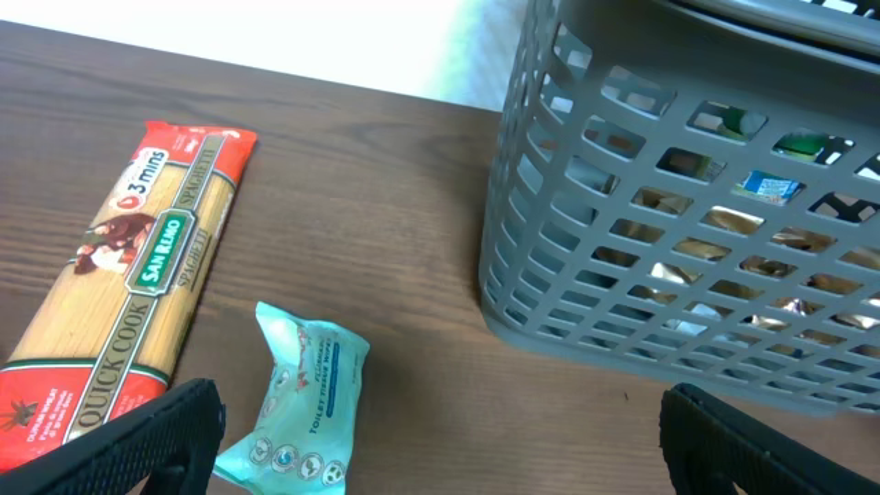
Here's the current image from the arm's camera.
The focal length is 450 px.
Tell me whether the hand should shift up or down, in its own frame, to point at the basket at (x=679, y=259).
down
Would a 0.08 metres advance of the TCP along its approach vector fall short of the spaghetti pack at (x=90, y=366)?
Yes.
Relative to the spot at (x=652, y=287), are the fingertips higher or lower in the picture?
Lower.
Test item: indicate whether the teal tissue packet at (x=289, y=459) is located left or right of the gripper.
left
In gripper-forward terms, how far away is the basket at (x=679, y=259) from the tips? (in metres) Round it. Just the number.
0.14
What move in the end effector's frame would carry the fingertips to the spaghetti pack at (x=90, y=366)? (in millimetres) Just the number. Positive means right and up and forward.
(-203, -100, 127)
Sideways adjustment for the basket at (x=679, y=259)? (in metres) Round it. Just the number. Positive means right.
0.13
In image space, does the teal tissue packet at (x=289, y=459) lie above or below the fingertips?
Below.
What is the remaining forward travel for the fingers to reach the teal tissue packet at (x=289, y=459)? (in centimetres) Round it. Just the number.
9
